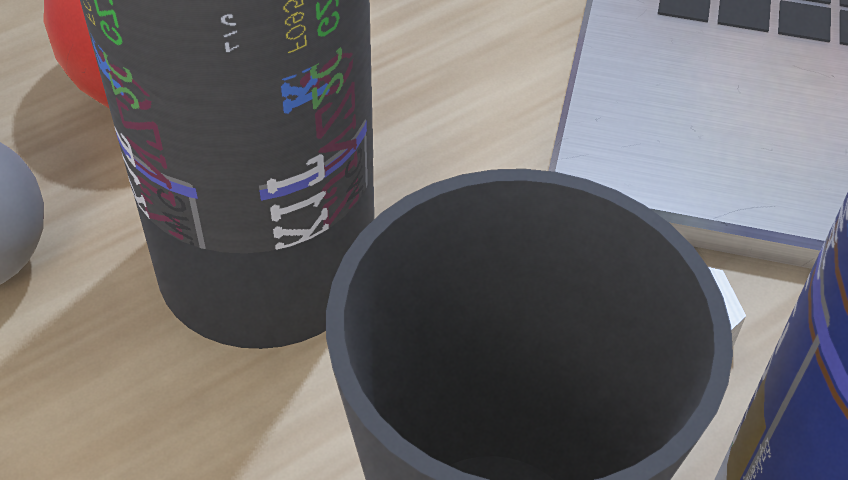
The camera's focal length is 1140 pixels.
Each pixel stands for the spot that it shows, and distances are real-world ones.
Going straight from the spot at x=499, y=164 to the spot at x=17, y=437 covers 153 mm.
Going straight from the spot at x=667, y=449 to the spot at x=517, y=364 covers 74 mm.
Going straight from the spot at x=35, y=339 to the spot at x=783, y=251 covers 201 mm.
